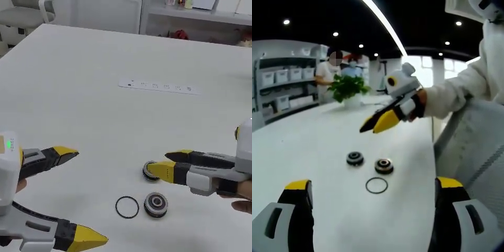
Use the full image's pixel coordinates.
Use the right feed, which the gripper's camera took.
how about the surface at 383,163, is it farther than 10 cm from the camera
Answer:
Yep
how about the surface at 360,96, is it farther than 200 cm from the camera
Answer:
Nope
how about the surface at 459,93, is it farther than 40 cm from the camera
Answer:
Nope
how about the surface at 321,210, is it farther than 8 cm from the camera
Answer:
Yep
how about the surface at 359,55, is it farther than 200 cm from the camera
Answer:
Yep
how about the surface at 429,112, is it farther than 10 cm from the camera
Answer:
Yep
